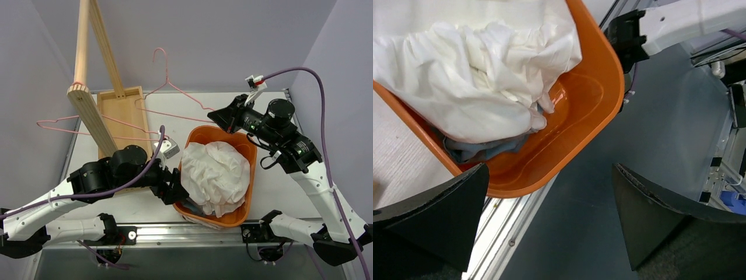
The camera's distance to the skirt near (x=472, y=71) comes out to 25 cm.
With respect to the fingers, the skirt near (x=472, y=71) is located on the left.
